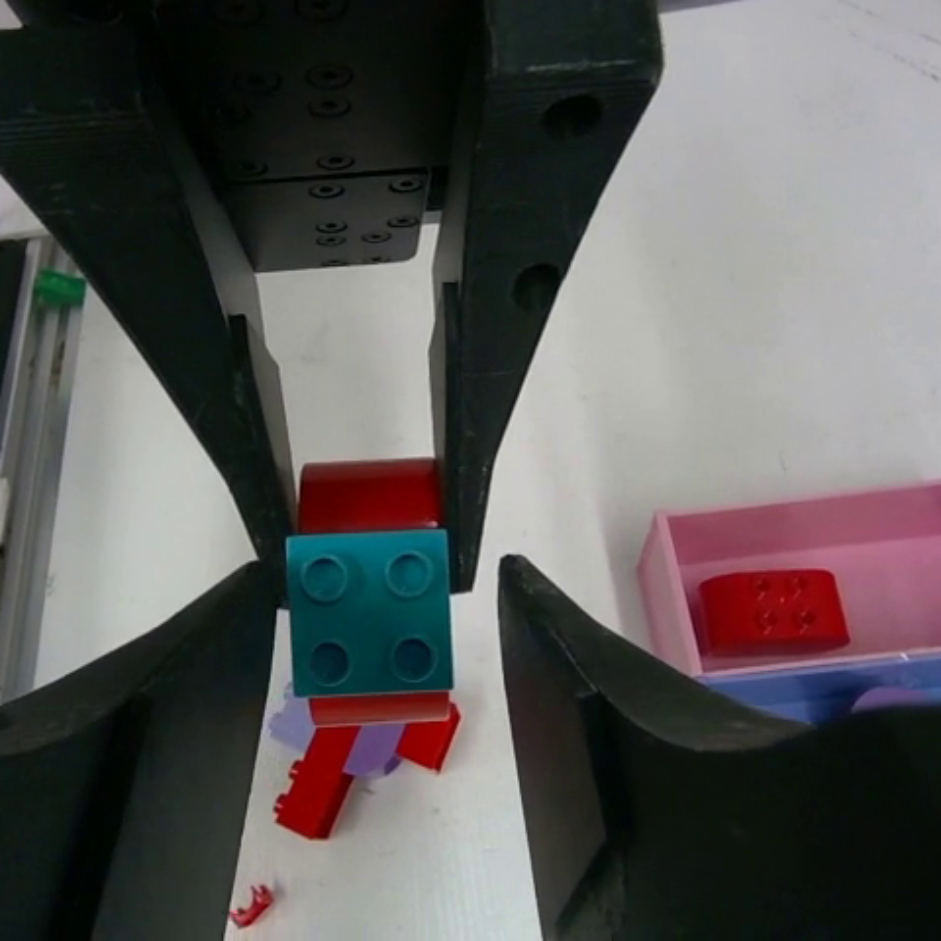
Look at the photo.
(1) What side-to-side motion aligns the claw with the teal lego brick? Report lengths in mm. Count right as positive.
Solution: -4
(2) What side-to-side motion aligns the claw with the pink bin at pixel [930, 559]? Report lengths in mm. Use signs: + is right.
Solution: 268
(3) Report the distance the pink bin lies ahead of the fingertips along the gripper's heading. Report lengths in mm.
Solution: 134
